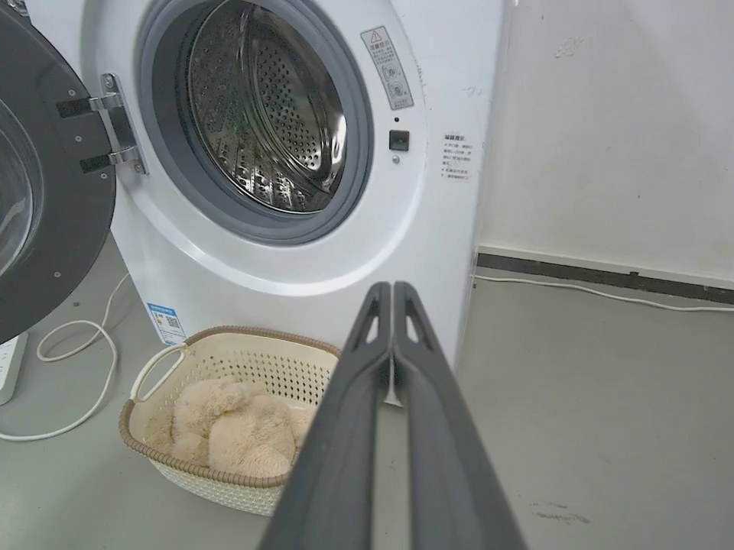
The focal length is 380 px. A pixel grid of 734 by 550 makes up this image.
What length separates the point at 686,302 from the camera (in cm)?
89.3

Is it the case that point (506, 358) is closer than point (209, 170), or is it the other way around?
point (209, 170)

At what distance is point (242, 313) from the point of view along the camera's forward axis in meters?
0.663

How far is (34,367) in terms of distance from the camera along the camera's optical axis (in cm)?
82.5

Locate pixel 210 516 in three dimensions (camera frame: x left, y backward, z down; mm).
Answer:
(229, -553, 353)

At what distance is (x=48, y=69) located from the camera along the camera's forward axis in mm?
450

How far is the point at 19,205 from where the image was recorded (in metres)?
0.471

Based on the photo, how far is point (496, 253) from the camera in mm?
1029

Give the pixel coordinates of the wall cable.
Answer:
(621, 297)

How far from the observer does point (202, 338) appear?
0.652 meters

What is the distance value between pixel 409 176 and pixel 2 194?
496mm

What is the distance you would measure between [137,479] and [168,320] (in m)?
0.284

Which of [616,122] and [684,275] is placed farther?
[684,275]

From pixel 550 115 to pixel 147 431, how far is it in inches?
37.80

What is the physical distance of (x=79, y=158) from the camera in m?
0.511

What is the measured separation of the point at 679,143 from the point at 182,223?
98.7cm

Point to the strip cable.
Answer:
(115,365)

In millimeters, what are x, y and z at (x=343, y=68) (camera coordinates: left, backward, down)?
(25, -399, -222)

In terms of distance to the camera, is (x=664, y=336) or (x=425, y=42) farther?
(x=664, y=336)
